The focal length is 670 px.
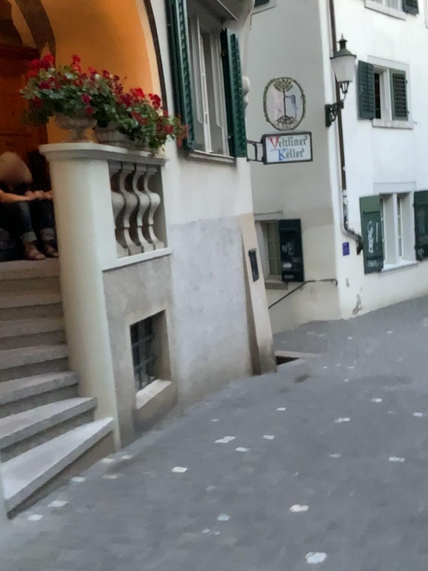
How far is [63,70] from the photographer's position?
4790mm

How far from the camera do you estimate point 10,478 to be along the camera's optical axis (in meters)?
3.98

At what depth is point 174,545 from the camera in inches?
130

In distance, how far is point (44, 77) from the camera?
4.75m

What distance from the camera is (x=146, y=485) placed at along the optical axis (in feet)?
13.8

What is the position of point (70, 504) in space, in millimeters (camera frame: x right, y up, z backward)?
(-831, -1267, -3936)

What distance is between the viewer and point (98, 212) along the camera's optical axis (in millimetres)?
4896

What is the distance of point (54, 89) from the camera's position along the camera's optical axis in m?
4.71

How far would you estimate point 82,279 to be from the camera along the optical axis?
16.1ft

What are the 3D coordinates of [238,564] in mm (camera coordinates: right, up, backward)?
(110, -1272, -3078)

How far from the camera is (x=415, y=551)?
3.18 m

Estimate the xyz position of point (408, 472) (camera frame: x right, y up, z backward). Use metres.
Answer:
(1.27, -1.22, -4.38)
